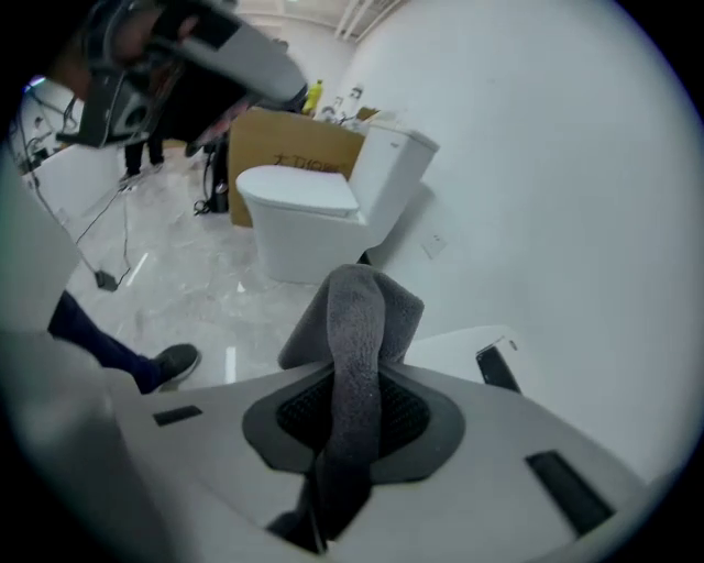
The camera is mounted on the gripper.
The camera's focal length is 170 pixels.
Is it the spot at [385, 177] or the spot at [362, 131] that's closer to the camera? Going with the spot at [385, 177].
Has the spot at [242, 288] got more than 1000mm of space between it and the camera? No.
How far off is the spot at [240, 366] from whoever took this picture in mm? 465mm, roughly.
